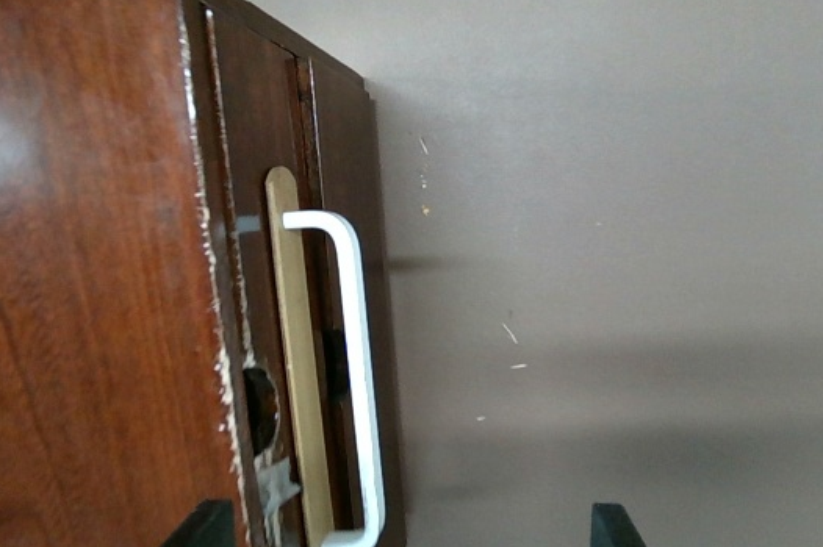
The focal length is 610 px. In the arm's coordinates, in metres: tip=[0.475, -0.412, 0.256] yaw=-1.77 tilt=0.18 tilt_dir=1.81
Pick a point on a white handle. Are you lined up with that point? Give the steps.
White handle: at (341, 546)
Where the gripper would land: (499, 315)
Gap right in the image ≈ -0.059 m
Gap up in the image ≈ -0.075 m
Image right, in the arm's axes = (cos(yaw), sin(yaw)) = (cos(-1.77), sin(-1.77)) = (-0.198, -0.980)
Image up, in the arm's axes = (-sin(yaw), cos(yaw)) = (0.980, -0.198)
Move = gap right × image right + gap up × image up = -0.059 × (-0.198, -0.980) + (-0.075) × (0.980, -0.198) = (-0.062, 0.073) m
New position = tip + move = (0.475, -0.412) + (-0.062, 0.073) = (0.413, -0.339) m
Length of the move = √((-0.062)² + 0.073²) = 0.096 m
Lined up (within 0.02 m)? 0.096 ≥ 0.02, so no
